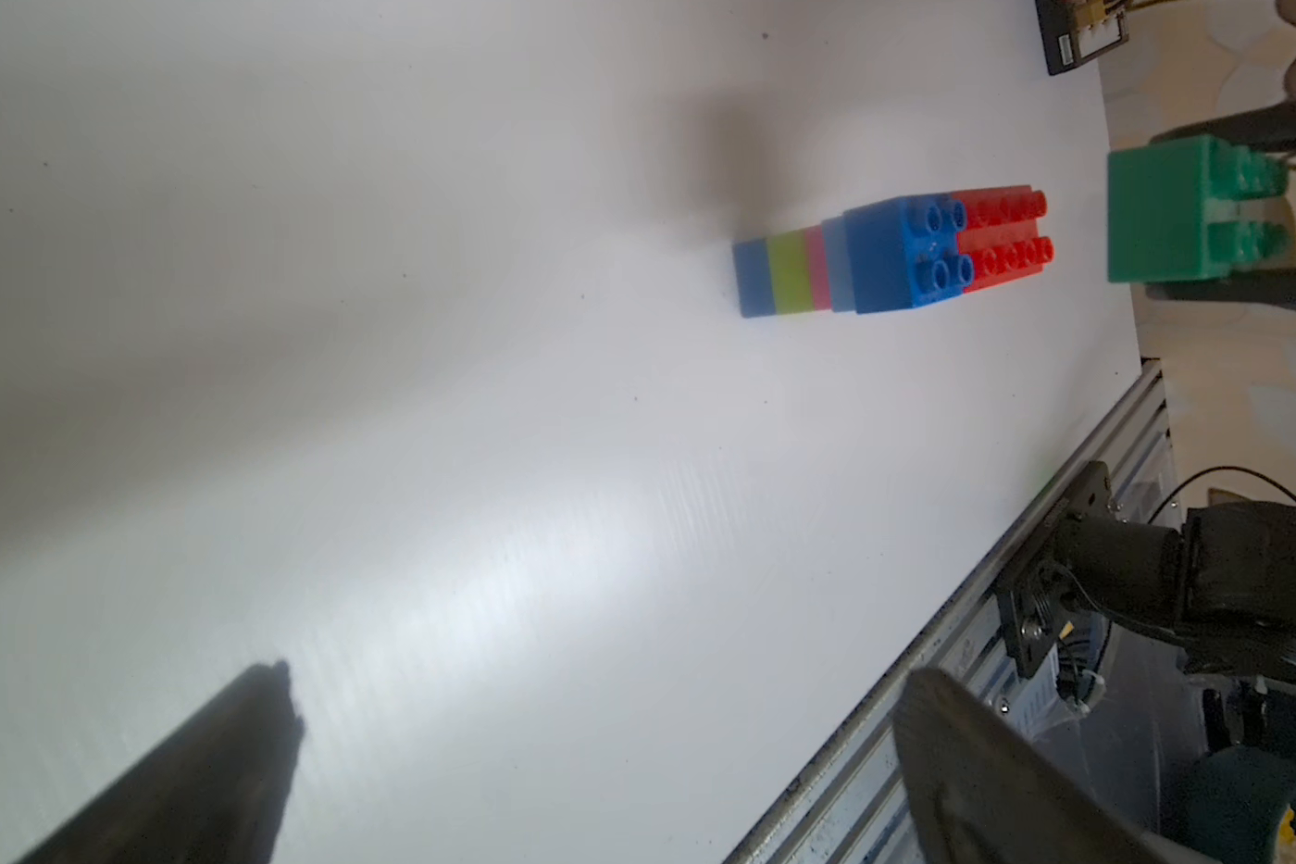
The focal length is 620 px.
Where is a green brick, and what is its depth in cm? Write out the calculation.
Location: (1163, 207)
Edge pixels: (1108, 213), (1265, 206)
Size in the image = sqrt((1265 - 1108)^2 + (213 - 206)^2) = 157 px
True size ≈ 4.3 cm
Depth = focal length * true size / size in the image = 620 * 4.3 / 157 = 17.0 cm
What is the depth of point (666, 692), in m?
0.25
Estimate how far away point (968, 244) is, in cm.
20.6
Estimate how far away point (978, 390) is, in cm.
40.3
